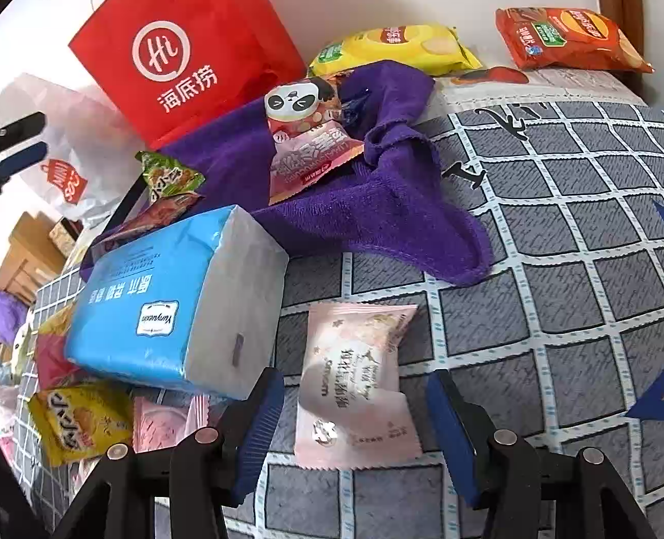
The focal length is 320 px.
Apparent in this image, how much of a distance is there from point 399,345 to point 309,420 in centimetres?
5.1

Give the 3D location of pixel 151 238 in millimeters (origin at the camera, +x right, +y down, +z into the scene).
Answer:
(-104, -19, 159)

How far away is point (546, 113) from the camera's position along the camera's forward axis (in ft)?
0.570

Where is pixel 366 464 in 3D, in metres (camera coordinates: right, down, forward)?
(0.013, 0.078, 0.108)

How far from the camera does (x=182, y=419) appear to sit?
0.144 metres

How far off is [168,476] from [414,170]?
0.158m

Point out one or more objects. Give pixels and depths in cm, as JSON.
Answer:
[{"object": "pale pink snack packet", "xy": [355, 386], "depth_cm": 11.3}, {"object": "blue tissue pack", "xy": [165, 305], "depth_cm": 12.1}, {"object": "towel", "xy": [376, 201], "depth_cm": 14.1}, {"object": "panda packet", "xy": [306, 135], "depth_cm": 19.7}]

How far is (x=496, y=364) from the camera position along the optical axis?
10.9 cm

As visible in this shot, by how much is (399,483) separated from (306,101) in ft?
0.731

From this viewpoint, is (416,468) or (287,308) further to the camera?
(287,308)

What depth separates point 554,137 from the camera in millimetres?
163

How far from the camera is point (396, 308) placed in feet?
0.447

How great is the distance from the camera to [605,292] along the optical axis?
102 mm

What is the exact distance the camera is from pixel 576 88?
0.199 m

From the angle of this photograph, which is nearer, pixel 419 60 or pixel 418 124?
pixel 418 124

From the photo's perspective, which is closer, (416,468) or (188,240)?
(416,468)

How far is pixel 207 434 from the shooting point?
0.072 meters

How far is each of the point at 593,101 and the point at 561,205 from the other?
142mm
